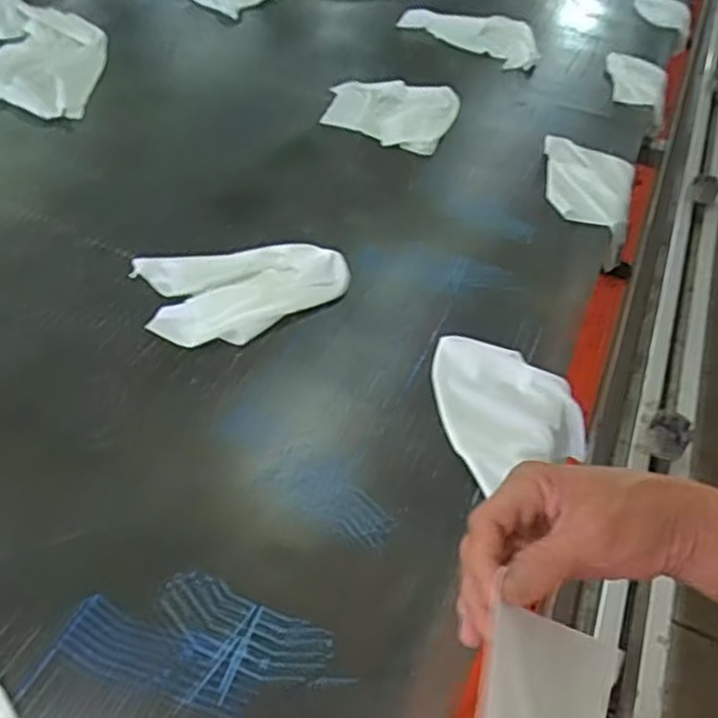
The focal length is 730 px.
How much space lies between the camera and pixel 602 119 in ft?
4.297

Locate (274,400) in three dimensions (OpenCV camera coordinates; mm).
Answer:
(-77, 38, 665)

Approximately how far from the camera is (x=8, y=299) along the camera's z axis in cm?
69.1

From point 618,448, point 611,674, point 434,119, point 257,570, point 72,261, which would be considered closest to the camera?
point 611,674

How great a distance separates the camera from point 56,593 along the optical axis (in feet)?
1.671

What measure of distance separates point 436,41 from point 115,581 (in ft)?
3.944

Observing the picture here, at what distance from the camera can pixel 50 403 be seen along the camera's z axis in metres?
0.611

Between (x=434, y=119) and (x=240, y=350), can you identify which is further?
(x=434, y=119)

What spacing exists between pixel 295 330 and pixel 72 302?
21.8 centimetres

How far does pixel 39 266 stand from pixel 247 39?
0.736m

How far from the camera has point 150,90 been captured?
120.1 centimetres

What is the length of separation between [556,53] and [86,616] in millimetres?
1409

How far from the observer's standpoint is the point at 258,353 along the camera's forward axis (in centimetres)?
69.9

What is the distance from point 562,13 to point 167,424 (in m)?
1.591

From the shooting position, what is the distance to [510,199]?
3.247ft

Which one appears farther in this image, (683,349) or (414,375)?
(683,349)

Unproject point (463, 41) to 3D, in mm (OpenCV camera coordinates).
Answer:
(204, -621, 1418)

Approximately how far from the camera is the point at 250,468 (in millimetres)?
617

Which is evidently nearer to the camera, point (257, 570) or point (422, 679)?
point (422, 679)

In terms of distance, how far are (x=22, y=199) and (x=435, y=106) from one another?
1.996 feet

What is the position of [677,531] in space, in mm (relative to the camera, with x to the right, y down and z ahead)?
(173, 94, 394)

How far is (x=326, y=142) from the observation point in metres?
1.003

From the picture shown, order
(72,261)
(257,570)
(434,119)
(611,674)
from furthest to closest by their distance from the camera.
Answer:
(434,119) → (72,261) → (257,570) → (611,674)
